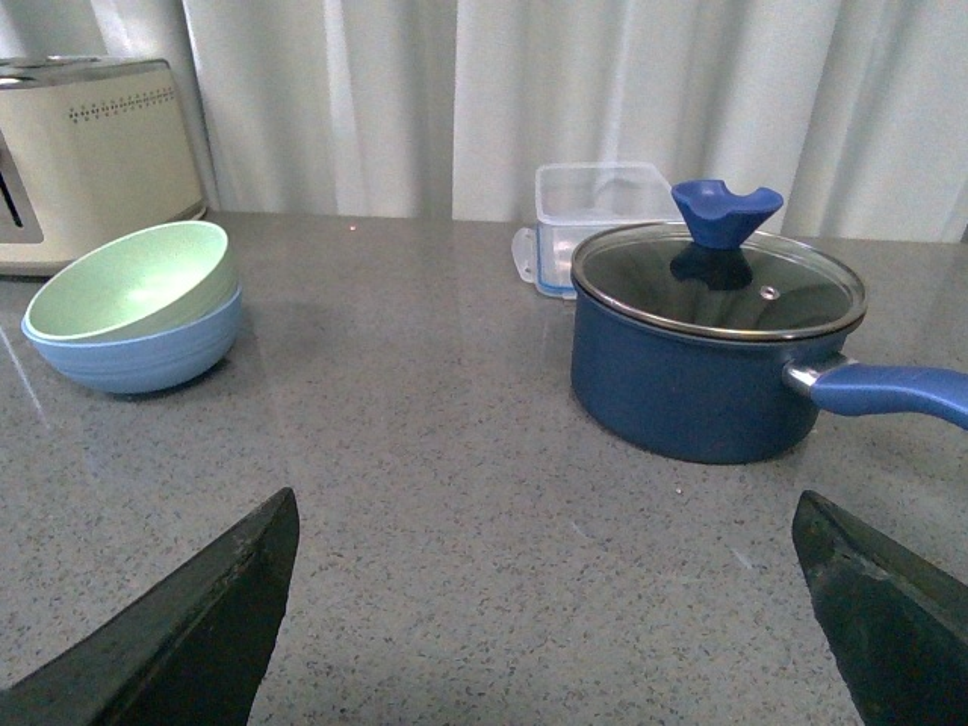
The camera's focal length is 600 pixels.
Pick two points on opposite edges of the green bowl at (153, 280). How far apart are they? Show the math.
Actual size ~ 13.0 cm
Edge pixels: (23, 323), (230, 254)
Apparent size = sqrt((230 - 23)**2 + (323 - 254)**2) = 218 px
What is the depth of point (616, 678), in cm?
23.5
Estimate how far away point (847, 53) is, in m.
0.611
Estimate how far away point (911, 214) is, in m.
0.669
